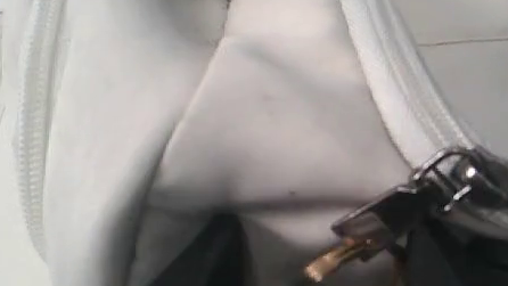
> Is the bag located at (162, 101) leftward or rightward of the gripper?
Left
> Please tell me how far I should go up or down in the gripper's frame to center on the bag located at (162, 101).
Up: 29 millimetres
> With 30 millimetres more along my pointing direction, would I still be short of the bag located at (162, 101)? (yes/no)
No
